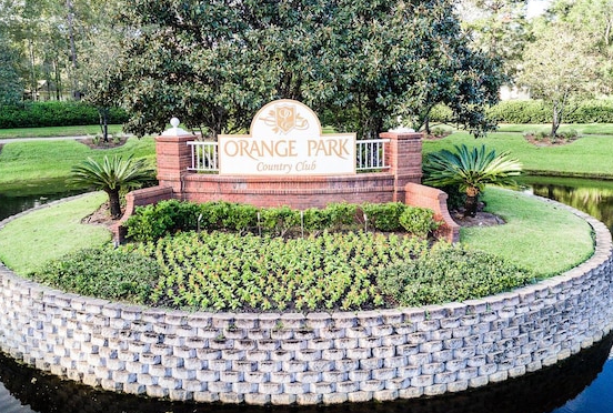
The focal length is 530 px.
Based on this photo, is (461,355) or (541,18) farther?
(541,18)

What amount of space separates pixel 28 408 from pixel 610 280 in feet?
26.0

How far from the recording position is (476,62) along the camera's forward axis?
12.3 m

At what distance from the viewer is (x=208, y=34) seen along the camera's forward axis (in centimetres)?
1161

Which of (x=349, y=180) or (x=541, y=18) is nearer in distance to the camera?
(x=349, y=180)

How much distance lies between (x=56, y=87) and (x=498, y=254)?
155 feet

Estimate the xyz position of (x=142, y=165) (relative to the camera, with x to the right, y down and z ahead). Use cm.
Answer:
(-330, -82, 1060)

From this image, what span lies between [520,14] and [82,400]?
36.8 m

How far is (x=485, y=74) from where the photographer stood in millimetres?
12441

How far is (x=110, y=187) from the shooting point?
987cm

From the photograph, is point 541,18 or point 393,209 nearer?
point 393,209

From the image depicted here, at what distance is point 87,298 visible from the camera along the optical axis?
21.1 feet

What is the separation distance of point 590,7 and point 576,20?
1701 millimetres

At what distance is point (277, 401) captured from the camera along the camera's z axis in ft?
18.7

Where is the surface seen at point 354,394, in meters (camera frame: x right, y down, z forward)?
(0.52, 2.04, 5.78)

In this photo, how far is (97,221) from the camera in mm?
10058

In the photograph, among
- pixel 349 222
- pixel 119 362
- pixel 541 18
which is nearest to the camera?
pixel 119 362

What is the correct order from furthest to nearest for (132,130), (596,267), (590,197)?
(590,197), (132,130), (596,267)

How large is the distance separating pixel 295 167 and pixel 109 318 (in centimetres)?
446

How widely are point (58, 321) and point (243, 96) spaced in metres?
5.93

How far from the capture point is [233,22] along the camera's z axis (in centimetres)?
1144

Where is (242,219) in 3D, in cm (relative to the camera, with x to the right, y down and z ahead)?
(-107, 21, 888)

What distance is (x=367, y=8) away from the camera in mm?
11405
